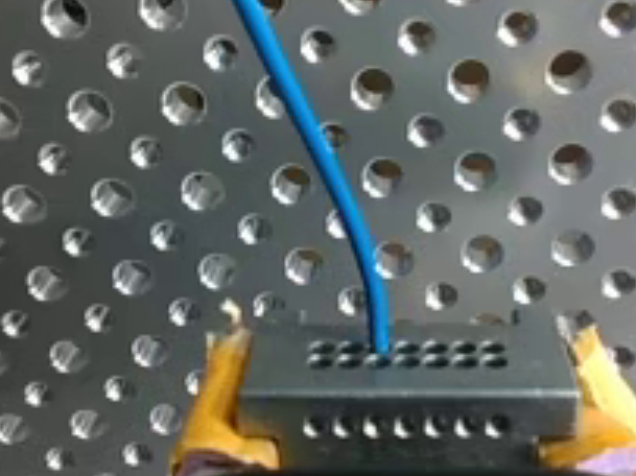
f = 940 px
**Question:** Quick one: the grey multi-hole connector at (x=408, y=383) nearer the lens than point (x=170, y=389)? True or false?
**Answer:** true

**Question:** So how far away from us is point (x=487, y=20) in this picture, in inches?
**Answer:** 7.3 inches

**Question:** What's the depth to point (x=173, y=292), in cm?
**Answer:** 22.2 centimetres

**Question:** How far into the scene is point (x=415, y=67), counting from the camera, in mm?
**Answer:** 191 millimetres

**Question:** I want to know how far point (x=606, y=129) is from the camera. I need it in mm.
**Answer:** 193 millimetres

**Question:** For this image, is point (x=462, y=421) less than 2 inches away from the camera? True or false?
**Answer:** false

